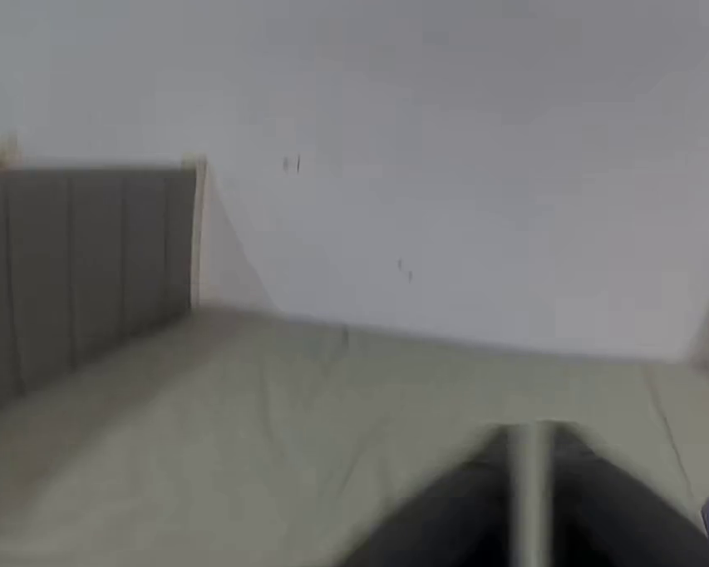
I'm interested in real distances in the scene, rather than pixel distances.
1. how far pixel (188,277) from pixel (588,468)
1.29 m.
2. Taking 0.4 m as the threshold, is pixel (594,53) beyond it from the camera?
Yes.
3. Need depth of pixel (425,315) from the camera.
1.23 m.
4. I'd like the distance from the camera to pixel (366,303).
1.26 m.
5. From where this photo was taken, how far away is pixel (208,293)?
1.37 m.
